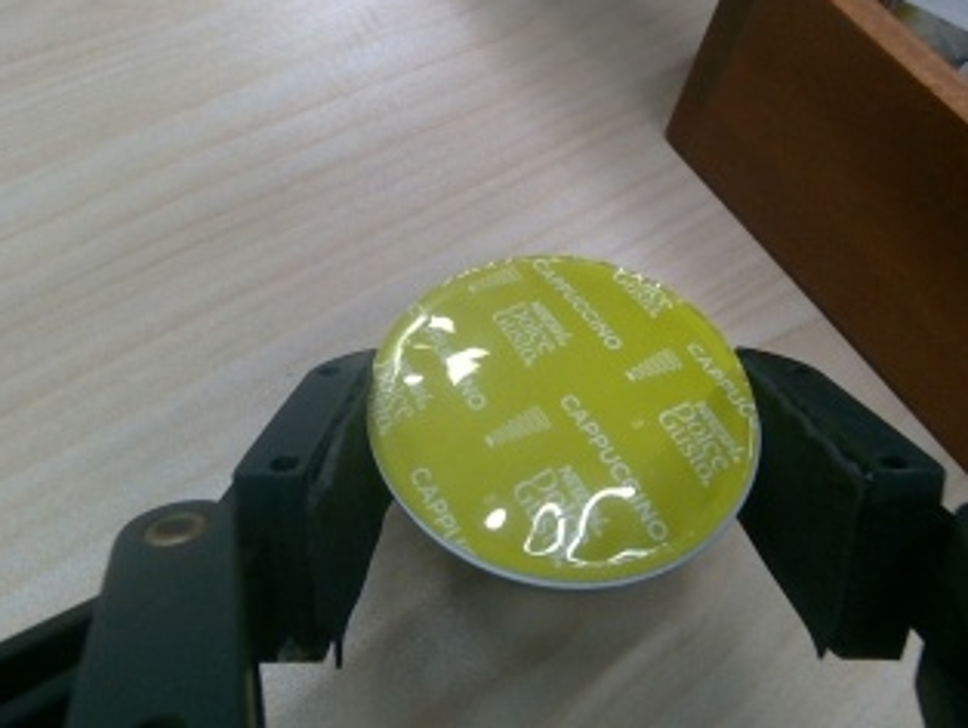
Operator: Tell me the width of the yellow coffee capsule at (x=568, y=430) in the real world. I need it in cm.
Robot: 5.0cm
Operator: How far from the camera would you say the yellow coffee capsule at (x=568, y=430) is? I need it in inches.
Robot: 3.3in
